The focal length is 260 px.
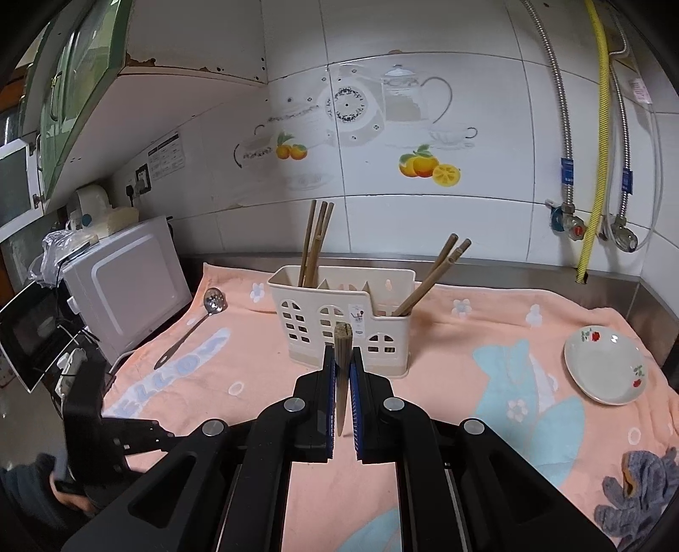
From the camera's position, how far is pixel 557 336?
0.34m

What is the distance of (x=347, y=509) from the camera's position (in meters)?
0.20

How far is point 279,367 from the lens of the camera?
400 millimetres

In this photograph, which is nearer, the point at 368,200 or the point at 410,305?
the point at 410,305

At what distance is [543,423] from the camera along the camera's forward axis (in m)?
0.23

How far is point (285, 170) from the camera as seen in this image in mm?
450

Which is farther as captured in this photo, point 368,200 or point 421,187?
point 368,200

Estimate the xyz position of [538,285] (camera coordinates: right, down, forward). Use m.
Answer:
(0.348, -0.007, 0.359)

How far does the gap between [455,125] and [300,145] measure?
269 millimetres

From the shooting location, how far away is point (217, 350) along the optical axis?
0.45 m

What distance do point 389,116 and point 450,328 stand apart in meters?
0.37

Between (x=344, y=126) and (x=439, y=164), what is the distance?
16.9 centimetres

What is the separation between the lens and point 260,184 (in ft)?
1.58

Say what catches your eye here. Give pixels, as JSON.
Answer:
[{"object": "white flower-printed dish", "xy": [605, 365]}, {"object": "crumpled grey-blue rag", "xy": [637, 497]}]

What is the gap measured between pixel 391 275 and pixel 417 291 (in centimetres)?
7.8

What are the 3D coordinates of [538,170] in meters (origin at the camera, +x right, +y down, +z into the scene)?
(0.321, -0.191, 0.295)

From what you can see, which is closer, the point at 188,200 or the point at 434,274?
the point at 434,274

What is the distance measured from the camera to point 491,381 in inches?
12.32
